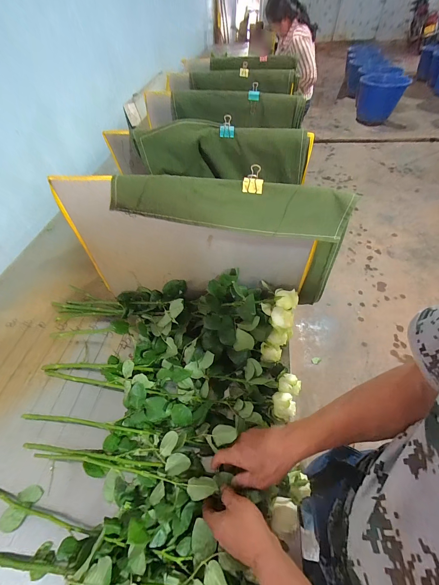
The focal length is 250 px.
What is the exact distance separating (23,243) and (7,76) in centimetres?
96.1

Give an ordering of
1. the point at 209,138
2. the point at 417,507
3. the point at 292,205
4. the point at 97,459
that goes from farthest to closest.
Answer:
the point at 209,138, the point at 97,459, the point at 292,205, the point at 417,507

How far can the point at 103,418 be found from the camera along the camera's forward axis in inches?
22.13

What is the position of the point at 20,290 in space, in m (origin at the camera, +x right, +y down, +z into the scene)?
(-0.644, -0.005, 0.824)

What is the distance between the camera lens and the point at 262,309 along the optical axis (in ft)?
1.937

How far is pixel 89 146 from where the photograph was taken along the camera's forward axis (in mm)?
1535

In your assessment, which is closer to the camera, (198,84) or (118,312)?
(118,312)

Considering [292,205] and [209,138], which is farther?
[209,138]

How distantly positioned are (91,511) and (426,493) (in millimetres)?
539

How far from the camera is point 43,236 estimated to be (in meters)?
0.994

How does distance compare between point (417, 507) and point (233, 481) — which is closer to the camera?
point (417, 507)

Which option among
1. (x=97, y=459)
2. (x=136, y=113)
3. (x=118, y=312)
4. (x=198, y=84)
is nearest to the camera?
(x=97, y=459)

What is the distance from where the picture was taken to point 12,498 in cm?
48.0

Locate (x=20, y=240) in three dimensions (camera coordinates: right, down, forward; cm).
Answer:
(-80.1, -20.8, 102.4)

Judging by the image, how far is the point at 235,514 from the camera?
1.193ft

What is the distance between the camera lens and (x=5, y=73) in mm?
1270

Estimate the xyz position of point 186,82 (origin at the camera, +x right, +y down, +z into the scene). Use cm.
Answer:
(-12.4, -79.2, 96.1)

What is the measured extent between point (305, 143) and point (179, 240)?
35.9 cm

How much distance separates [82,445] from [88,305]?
360 mm

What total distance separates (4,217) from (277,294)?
111.8 centimetres

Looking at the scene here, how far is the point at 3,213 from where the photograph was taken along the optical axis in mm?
1015

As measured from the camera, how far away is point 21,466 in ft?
1.670

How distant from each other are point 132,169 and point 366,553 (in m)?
0.820
